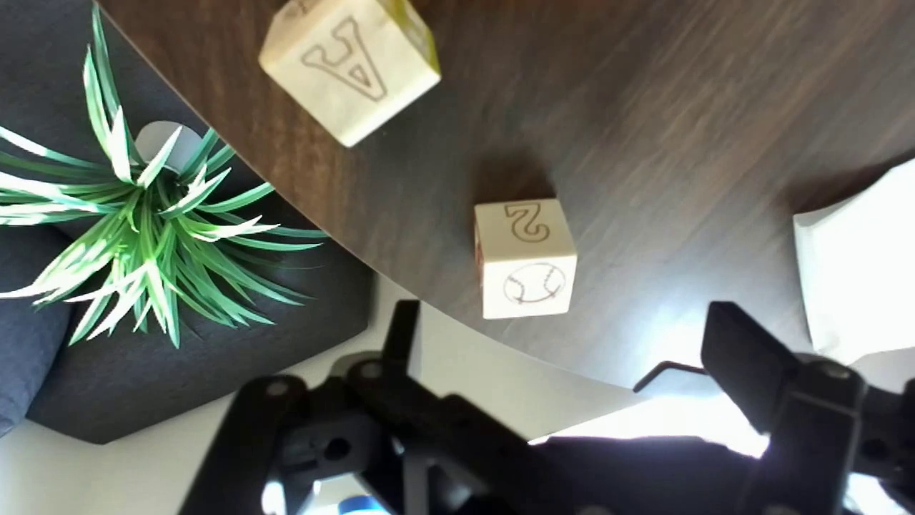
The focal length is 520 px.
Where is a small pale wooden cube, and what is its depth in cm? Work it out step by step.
Pixel: (522, 237)
Endpoints: (521, 201), (531, 315)
Size in the image = sqrt((531 - 521)^2 + (315 - 201)^2) = 114 px
True size: about 4.0 cm
Distance = focal length * true size / size in the image = 520 * 4.0 / 114 = 18.2 cm
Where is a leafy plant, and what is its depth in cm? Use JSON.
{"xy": [169, 242], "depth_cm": 72.4}
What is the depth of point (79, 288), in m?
0.79
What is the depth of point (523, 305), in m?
0.18
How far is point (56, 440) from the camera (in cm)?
110.2
